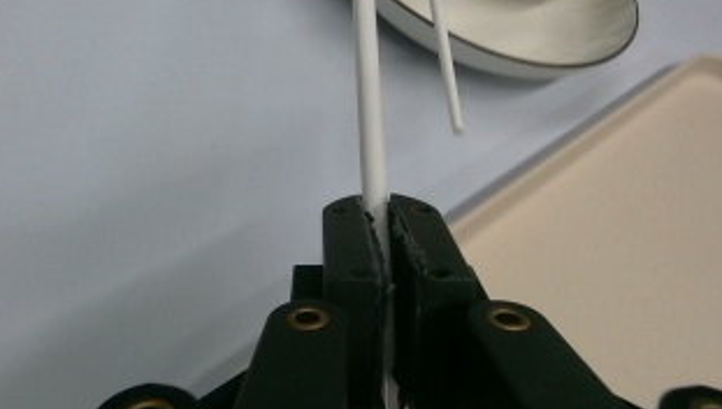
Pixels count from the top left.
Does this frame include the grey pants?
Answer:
no
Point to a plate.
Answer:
(581, 31)
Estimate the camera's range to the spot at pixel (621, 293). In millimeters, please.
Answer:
215 mm
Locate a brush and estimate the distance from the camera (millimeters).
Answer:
I can't tell, because I don't see any brush.
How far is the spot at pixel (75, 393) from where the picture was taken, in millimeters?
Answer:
140 mm
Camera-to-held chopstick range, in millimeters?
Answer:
129 mm
